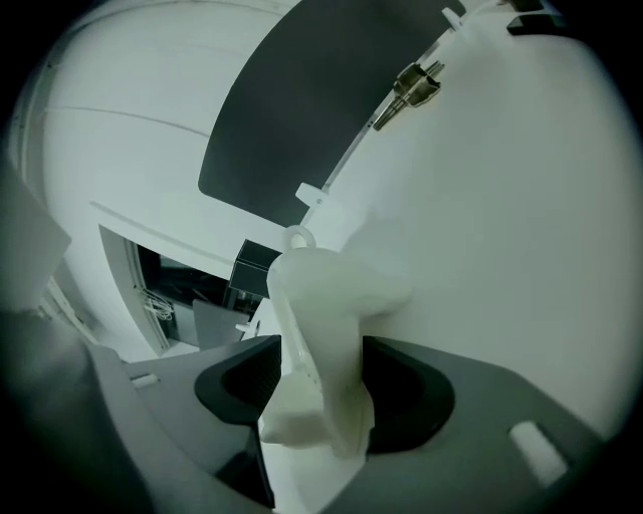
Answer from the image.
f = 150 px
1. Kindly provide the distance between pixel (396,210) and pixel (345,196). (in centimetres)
11.1 centimetres
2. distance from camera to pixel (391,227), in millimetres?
124 millimetres
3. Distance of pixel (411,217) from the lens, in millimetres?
108 millimetres
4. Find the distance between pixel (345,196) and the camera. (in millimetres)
218 millimetres
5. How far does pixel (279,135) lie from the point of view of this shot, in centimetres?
21.1 centimetres
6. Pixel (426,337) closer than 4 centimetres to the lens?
nope
